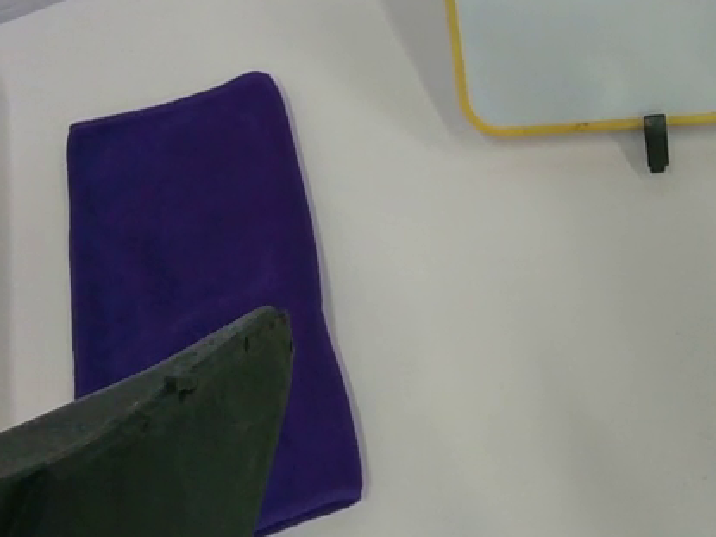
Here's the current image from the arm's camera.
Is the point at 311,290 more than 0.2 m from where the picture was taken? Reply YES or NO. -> YES
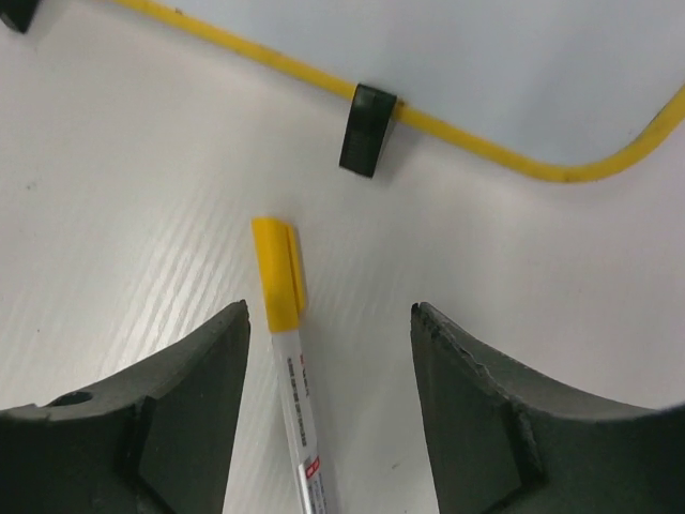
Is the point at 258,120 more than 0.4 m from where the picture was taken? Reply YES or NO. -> NO
